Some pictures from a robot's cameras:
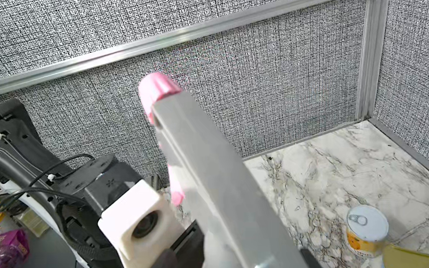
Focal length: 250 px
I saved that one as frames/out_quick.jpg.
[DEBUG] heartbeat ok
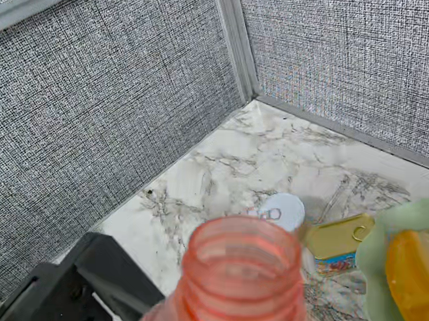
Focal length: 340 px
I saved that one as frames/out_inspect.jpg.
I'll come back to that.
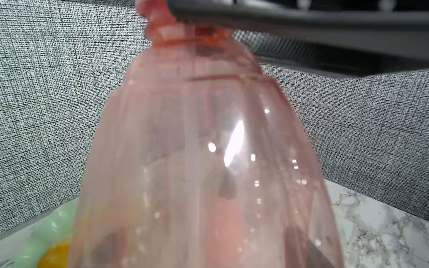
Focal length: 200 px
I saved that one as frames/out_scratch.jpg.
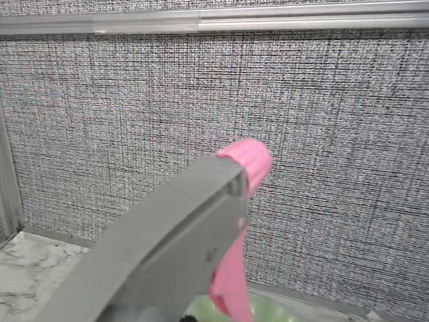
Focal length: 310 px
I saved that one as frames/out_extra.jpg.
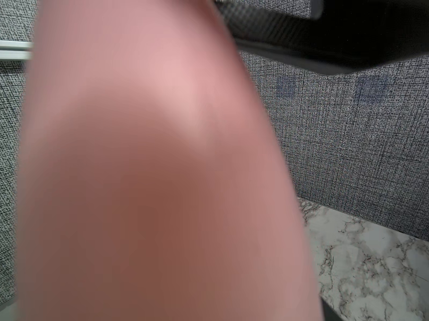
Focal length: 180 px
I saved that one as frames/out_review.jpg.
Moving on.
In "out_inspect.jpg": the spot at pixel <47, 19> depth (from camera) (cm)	59.7
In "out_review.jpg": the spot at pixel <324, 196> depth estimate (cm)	64.2
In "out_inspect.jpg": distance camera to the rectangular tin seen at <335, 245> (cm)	47.3
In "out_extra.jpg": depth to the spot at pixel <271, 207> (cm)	62.2
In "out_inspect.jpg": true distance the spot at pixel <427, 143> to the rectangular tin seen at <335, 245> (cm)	27.8
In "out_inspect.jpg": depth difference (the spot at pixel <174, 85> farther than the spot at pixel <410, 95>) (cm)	22.6
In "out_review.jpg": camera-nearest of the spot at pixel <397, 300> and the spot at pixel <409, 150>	spot at pixel <397, 300>
